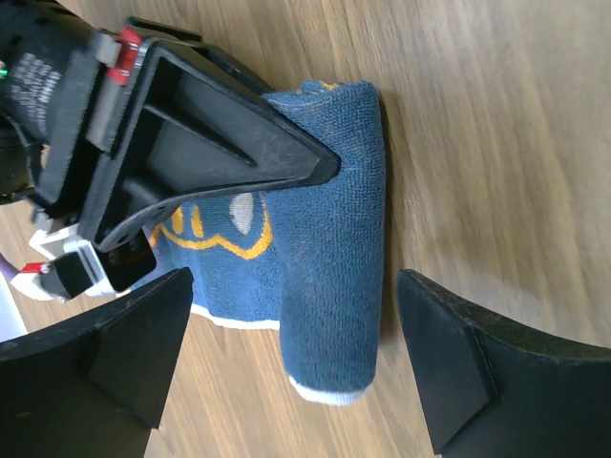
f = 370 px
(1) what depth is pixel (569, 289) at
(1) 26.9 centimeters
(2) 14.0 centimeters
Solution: (2)
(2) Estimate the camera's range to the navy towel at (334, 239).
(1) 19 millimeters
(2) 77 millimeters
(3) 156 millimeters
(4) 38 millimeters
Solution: (3)
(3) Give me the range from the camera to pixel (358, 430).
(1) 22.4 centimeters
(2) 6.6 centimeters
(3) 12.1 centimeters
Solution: (1)
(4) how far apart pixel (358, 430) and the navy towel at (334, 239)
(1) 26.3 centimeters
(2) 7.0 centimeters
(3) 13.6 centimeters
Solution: (3)
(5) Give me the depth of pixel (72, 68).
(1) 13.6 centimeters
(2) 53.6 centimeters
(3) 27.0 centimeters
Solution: (1)
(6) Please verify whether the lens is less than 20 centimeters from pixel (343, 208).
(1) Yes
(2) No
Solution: (1)
